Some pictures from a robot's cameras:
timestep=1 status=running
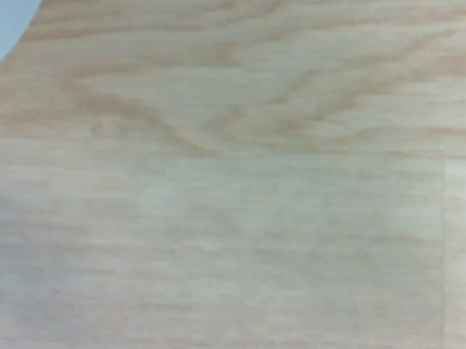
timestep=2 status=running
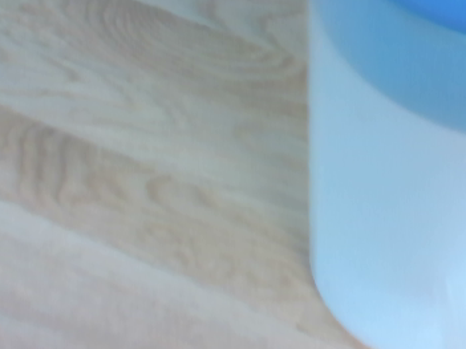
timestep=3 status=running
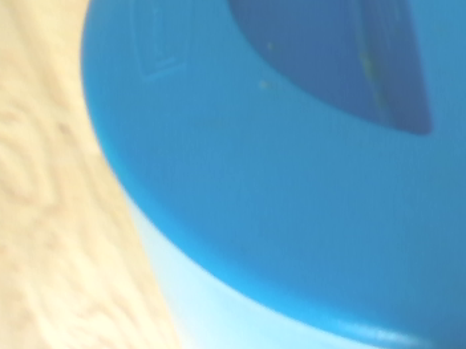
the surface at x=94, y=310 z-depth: 14.7 inches
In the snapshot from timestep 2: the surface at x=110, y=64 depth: 18.4 inches
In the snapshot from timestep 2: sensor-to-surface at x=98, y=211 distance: 16.5 inches
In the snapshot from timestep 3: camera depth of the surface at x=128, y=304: 14.7 inches
